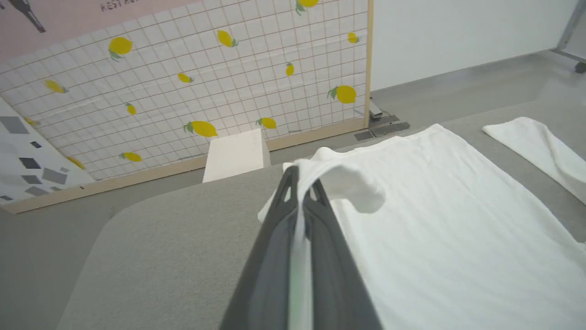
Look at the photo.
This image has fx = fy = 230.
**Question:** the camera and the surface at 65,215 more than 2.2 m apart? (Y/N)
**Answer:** N

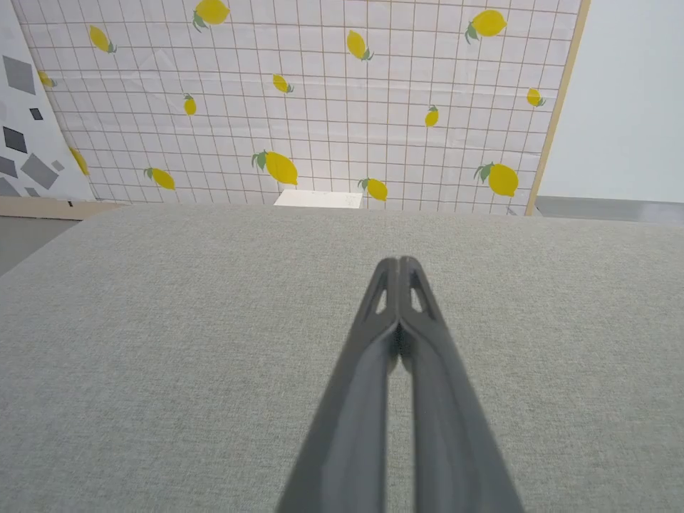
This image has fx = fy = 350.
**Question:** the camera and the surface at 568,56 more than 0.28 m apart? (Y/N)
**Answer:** Y

